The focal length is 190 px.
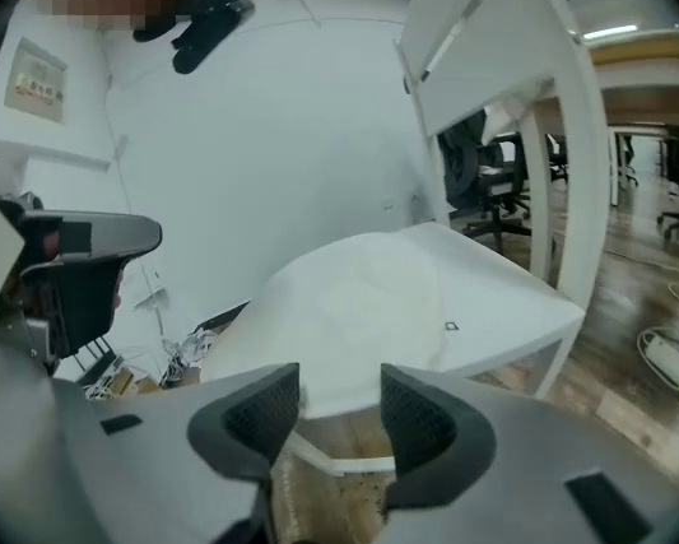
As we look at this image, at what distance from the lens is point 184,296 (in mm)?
1171

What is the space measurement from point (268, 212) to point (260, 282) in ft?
1.617

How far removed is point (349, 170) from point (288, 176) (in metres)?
0.431

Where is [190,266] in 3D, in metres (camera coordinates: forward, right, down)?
(1.141, -1.029, -0.038)

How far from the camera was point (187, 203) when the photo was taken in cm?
103.2

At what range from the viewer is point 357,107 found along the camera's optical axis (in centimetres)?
116.0

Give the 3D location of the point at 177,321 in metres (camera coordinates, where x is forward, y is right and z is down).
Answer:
(1.098, -1.135, 0.345)

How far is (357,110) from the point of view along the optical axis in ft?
3.822

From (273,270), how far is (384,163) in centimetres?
114.3

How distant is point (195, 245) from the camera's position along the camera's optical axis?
3.670 ft

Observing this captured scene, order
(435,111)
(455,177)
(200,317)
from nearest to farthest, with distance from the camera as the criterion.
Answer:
1. (435,111)
2. (455,177)
3. (200,317)

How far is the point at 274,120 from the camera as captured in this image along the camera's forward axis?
1.047 m

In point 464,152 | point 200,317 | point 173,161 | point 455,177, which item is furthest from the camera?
point 200,317

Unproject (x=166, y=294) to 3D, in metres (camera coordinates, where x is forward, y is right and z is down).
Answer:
(1.040, -1.170, 0.151)

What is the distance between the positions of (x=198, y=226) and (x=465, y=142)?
1575 mm

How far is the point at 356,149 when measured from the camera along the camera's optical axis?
4.104ft

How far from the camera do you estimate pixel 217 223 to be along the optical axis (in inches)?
44.50

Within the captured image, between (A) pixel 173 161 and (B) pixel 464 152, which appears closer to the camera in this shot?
(B) pixel 464 152

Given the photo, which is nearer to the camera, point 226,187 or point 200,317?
point 226,187

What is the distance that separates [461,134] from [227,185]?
1333mm

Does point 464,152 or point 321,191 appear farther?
point 321,191

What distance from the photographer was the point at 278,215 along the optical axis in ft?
4.057

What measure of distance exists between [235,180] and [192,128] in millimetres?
483
